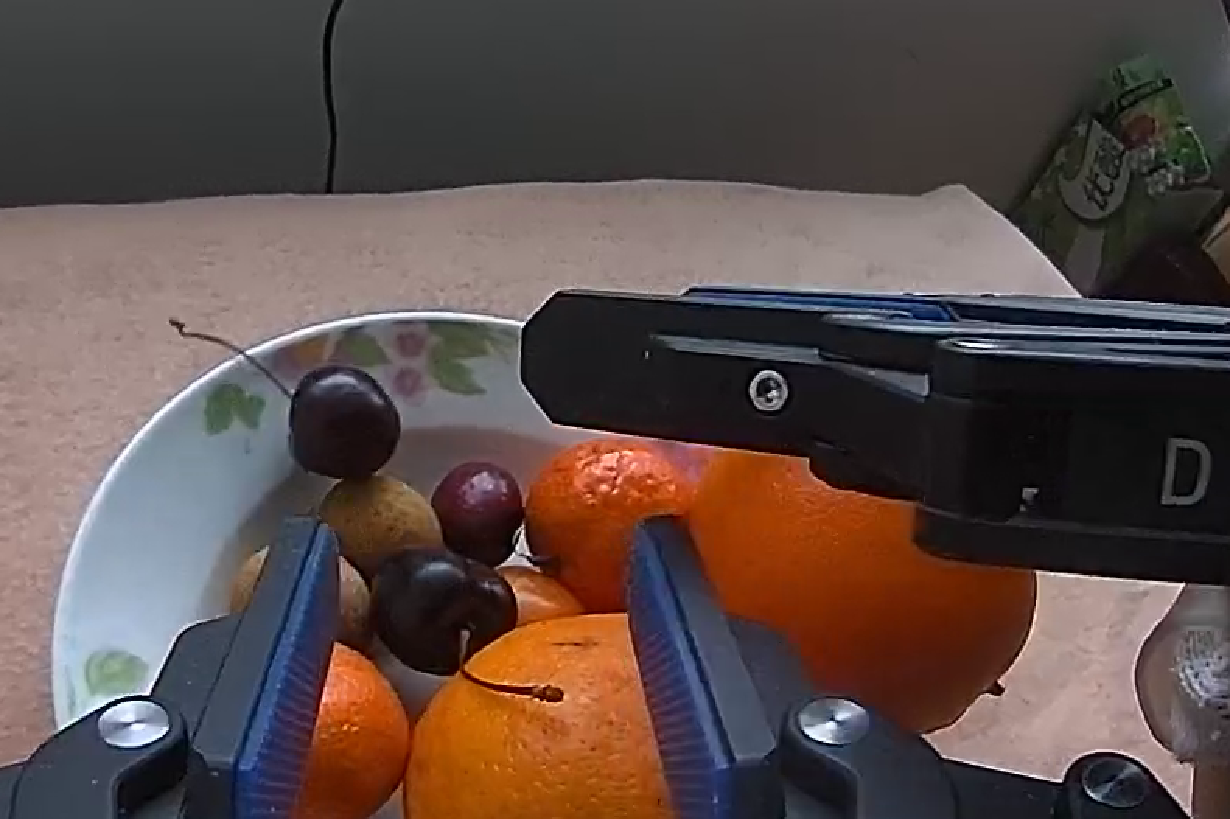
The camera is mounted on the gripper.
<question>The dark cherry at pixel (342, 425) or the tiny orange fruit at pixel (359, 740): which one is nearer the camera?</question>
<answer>I'd say the tiny orange fruit.</answer>
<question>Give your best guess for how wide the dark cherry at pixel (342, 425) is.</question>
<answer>Probably around 2.2 cm.</answer>
